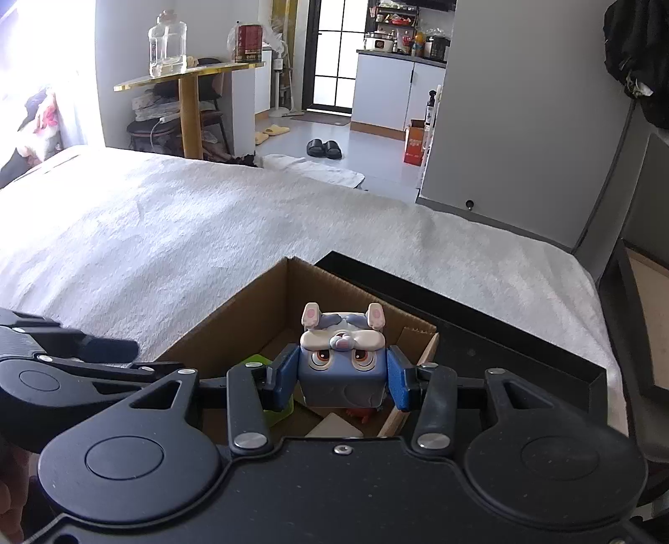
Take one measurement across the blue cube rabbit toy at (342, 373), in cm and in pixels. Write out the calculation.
Real size ≈ 4.5 cm
Edges: (342, 408), (343, 311)
Size in pixels = √((343 − 342)² + (408 − 311)²) = 97 px
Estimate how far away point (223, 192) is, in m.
0.567
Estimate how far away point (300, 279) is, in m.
0.274
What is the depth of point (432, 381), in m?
0.084
